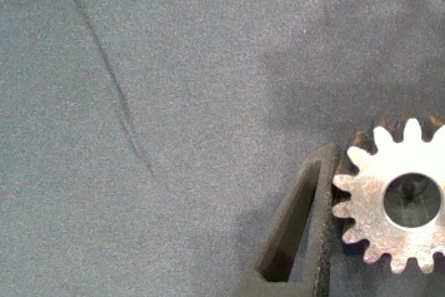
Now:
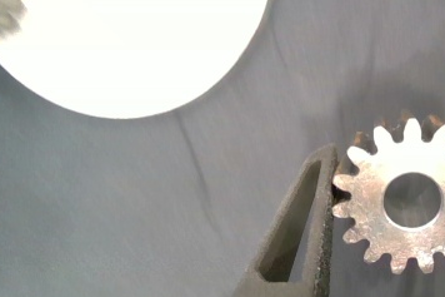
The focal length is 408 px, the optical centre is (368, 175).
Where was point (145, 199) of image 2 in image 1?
[44, 128]
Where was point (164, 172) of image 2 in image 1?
[67, 87]
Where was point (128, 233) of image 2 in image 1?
[25, 177]
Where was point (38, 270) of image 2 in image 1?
out of view
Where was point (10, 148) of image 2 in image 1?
out of view
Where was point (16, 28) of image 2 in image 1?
out of view
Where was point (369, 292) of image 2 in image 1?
hidden
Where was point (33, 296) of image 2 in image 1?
out of view
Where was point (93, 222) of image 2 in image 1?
out of view
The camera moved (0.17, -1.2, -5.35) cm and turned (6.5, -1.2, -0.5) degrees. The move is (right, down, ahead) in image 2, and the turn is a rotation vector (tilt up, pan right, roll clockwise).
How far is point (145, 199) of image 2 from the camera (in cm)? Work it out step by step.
Same point in image 1: (44, 128)
Lens distortion: small
Without the rotation = (44, 128) rotated by (-6.5, 1.2, 0.5) degrees = (60, 172)
Parallax in x = 60 − 145 = -85 px
Pixels from centre = 60 − 368 = -308 px
Depth = (focal length × move right − pixels from centre × move ahead) ÷ parallax = (408 × 0.17 − (-308) × (-5.35)) ÷ (-85) = (69.36 − 1647.8) ÷ (-85) = -1578.44 ÷ (-85) = 18.6 cm
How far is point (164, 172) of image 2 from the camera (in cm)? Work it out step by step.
Same point in image 1: (67, 87)
Lens distortion: small
Without the rotation = (67, 87) rotated by (-6.5, 1.2, 0.5) degrees = (86, 133)
Parallax in x = 86 − 164 = -78 px
Pixels from centre = 86 − 368 = -282 px
Depth = (focal length × move right − pixels from centre × move ahead) ÷ parallax = (408 × 0.17 − (-282) × (-5.35)) ÷ (-78) = (69.36 − 1508.7) ÷ (-78) = -1439.34 ÷ (-78) = 18.5 cm
